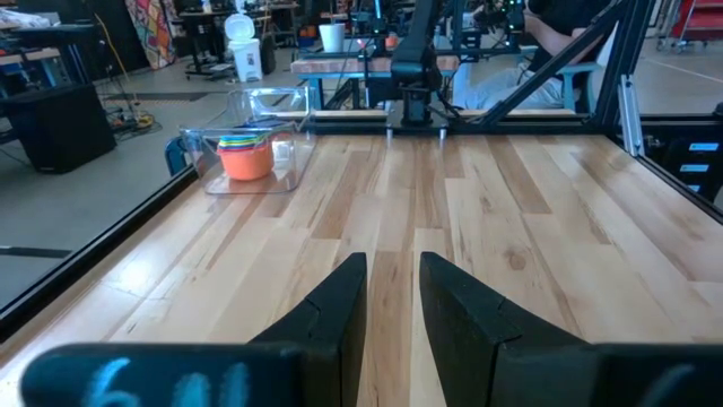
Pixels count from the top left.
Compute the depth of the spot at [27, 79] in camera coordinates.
Around 2957 mm
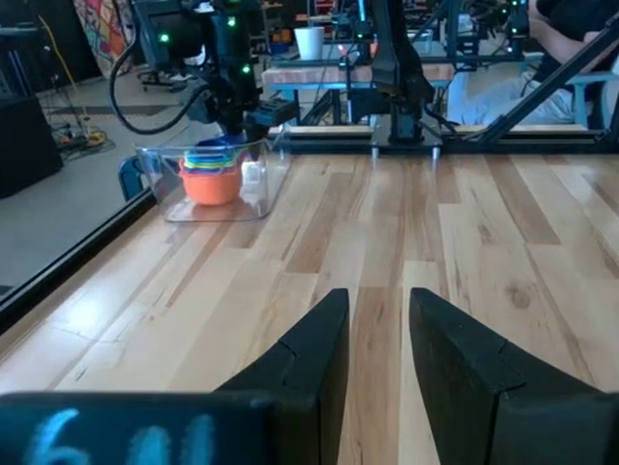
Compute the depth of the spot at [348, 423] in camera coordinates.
Around 284 mm
